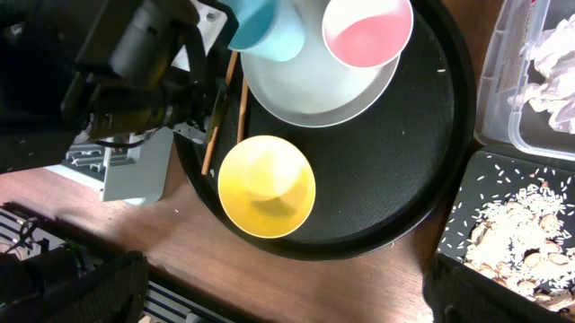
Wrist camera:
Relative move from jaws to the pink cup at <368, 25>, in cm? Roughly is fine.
8 to the right / 7 up / 23 forward

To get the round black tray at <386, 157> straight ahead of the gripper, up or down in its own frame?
down

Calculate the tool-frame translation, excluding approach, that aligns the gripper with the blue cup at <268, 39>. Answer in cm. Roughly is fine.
2 to the left / 6 up

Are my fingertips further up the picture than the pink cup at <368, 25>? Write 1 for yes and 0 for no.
0

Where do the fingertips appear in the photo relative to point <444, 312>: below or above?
above

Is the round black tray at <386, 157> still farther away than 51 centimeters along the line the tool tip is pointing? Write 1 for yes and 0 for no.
0

